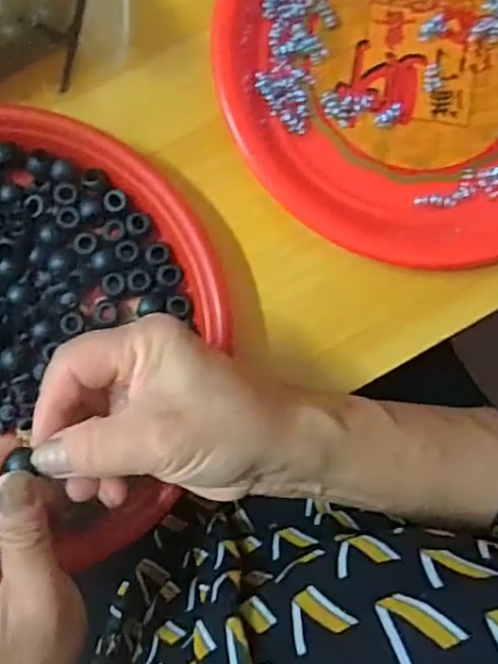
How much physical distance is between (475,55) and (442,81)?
0.03m

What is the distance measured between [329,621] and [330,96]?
26.9cm

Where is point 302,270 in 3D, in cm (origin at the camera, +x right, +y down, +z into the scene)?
(2.7, -3.5, 37.1)

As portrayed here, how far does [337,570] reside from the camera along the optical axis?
0.25 metres

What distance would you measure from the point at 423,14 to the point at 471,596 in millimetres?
311

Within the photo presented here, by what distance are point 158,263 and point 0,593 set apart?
0.581 ft

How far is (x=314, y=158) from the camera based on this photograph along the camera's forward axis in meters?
0.37

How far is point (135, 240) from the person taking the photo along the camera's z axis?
34.0 cm

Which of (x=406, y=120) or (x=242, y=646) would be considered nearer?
(x=242, y=646)

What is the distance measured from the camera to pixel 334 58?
37.3cm

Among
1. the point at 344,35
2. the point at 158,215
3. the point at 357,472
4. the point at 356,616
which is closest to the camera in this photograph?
the point at 356,616

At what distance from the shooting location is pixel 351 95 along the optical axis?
0.37m

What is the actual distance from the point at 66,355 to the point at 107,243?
0.324 ft

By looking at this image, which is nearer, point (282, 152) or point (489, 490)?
point (489, 490)

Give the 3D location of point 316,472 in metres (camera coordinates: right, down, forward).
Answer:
(0.026, 0.058, 0.274)

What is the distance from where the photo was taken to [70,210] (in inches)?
13.11

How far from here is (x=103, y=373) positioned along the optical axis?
258mm

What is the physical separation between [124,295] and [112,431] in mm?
111

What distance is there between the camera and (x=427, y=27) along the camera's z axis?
378 mm

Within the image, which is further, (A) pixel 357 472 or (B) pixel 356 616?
(A) pixel 357 472

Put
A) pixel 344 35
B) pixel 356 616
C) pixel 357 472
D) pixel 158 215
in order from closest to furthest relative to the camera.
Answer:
pixel 356 616 → pixel 357 472 → pixel 158 215 → pixel 344 35

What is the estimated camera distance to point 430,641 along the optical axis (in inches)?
8.53

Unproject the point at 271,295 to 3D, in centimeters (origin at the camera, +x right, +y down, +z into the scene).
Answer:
(1.0, -2.1, 36.7)
